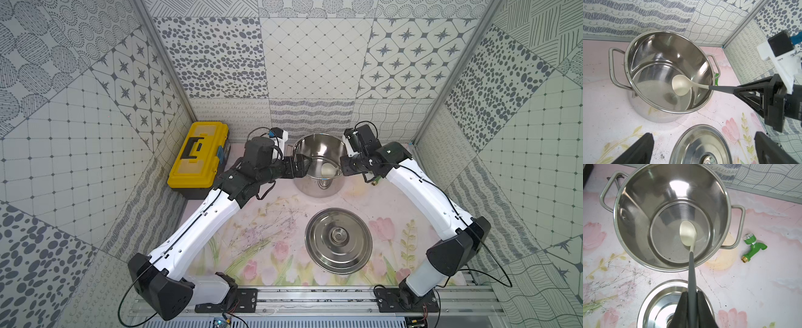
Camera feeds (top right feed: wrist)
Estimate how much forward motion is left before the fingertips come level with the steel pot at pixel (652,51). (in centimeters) approximately 33.2 cm
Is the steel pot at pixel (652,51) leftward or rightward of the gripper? left
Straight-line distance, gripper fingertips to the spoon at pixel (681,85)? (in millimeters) approximately 318 mm
